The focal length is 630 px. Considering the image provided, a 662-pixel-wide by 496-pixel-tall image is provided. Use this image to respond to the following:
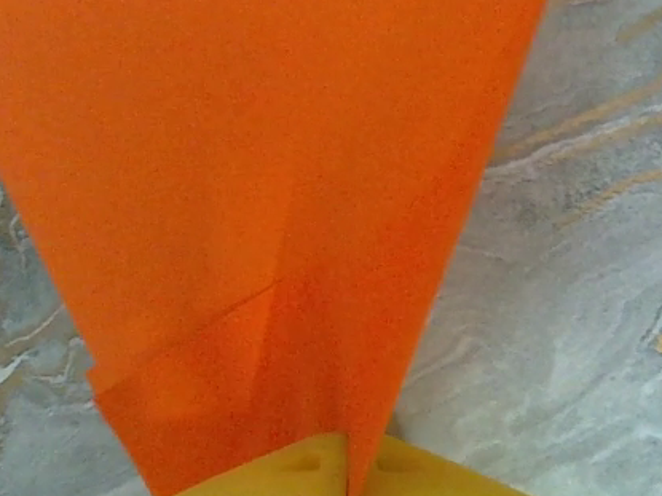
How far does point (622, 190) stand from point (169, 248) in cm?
6.9

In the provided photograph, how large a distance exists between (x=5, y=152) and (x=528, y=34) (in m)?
0.089

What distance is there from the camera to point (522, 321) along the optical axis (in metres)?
0.093

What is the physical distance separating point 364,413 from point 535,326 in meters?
0.028

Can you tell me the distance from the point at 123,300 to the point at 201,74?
0.127 feet

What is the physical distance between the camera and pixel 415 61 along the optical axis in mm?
91

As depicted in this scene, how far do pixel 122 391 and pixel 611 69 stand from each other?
92 millimetres

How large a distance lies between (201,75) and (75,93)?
0.022 metres

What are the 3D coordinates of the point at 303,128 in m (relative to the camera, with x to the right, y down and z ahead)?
(-0.004, -0.018, 0.095)

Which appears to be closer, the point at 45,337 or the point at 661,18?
the point at 661,18

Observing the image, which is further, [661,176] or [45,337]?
[45,337]

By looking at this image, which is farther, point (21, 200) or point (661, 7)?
point (21, 200)

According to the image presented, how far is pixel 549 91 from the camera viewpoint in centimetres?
9.2

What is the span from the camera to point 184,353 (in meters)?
0.099

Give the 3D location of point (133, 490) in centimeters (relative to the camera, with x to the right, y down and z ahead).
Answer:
(-3.3, 4.1, 10.6)

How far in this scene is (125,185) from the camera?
0.101m

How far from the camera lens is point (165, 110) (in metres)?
0.099

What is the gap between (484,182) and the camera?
94 mm

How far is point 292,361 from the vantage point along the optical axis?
3.75 inches

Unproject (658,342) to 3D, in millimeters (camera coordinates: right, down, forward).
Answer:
(47, 13, 89)

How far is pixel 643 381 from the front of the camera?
0.292 ft
